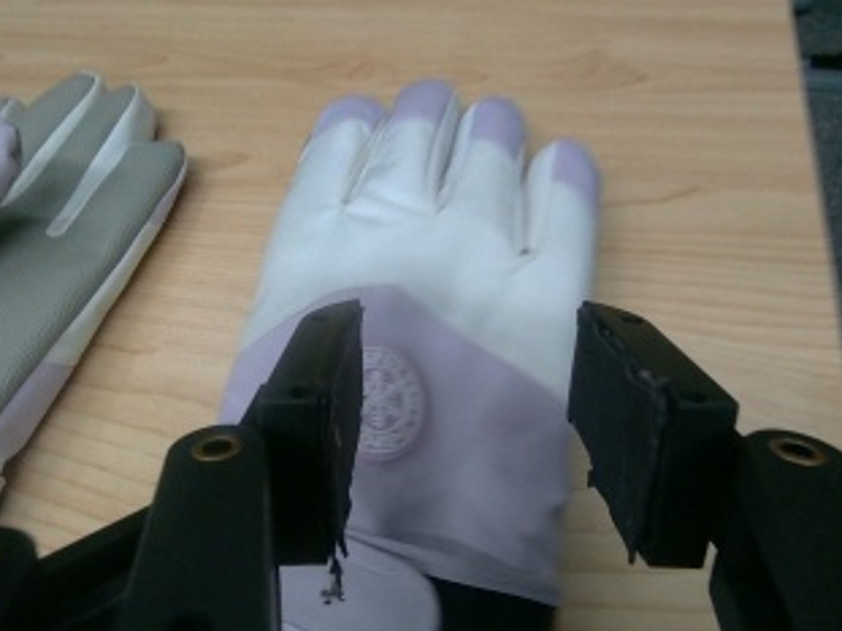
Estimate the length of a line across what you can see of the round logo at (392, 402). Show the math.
Physical size ≈ 2.7 cm
Edges: (389, 460), (395, 354)
Apparent size = √((395 - 389)² + (460 - 354)²) = 106 px
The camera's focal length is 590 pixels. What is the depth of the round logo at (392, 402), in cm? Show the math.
Distance from the camera = focal length × physical size / apparent size = 590 × 2.7 / 106 = 15.0 cm
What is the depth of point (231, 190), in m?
0.24
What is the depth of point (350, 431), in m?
0.09
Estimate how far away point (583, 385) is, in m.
0.10
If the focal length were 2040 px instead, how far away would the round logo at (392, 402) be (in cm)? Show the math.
Distance from the camera = focal length × physical size / apparent size = 2040 × 2.7 / 106 = 52.0 cm
